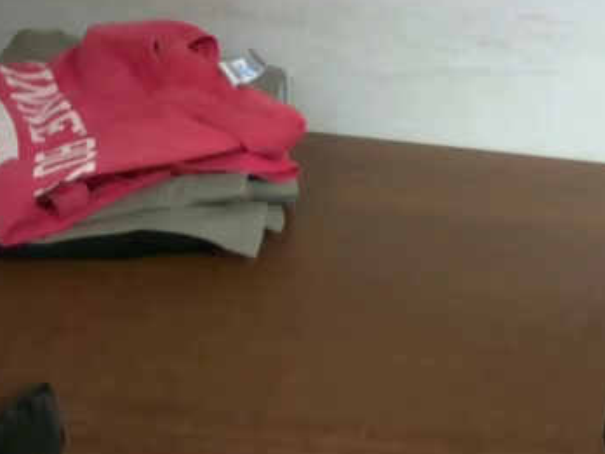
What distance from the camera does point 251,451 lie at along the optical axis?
0.285 meters

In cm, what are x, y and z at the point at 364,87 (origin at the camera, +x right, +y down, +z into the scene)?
(6.6, -14.7, 58.9)

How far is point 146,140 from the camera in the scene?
409mm

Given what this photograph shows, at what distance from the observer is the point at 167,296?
1.266ft

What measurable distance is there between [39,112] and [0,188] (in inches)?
2.76

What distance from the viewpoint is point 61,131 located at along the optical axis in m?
0.416

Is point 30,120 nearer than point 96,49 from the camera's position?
Yes

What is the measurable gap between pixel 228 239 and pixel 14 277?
14.7 centimetres

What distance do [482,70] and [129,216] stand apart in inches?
14.50

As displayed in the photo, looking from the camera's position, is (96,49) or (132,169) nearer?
(132,169)

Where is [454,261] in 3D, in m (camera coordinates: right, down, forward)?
(0.116, 0.026, 0.423)

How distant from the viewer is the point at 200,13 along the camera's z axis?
1.905 feet

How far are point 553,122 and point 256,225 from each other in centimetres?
34.5

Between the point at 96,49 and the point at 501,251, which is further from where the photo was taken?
the point at 96,49

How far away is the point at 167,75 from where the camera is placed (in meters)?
0.467

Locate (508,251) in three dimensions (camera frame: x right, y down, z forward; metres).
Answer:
(0.162, 0.019, 0.436)

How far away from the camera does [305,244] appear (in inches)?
17.36

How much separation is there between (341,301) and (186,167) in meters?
0.150

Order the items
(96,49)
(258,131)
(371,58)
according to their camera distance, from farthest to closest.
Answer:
(371,58)
(96,49)
(258,131)

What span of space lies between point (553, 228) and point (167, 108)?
1.080ft

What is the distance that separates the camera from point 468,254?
43.0 cm

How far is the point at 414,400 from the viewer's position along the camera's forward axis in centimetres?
31.1

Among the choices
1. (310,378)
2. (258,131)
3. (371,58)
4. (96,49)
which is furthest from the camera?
(371,58)
